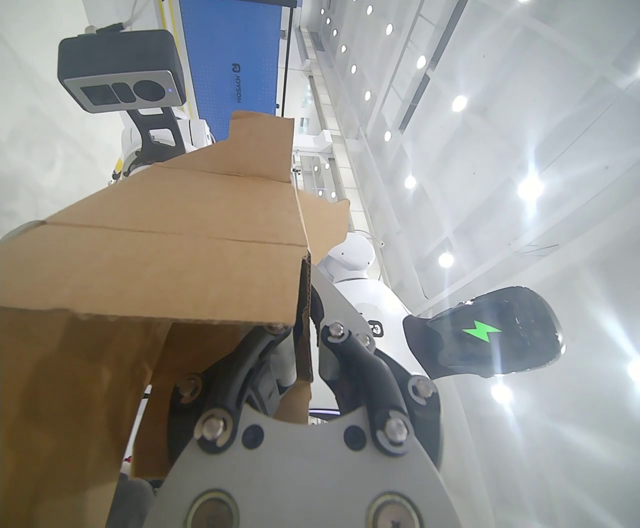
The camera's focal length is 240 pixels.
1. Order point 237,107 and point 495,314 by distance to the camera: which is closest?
That's point 495,314.
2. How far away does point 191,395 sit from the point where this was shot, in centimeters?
Roughly 7 cm.
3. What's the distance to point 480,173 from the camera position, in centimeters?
374 cm or so.
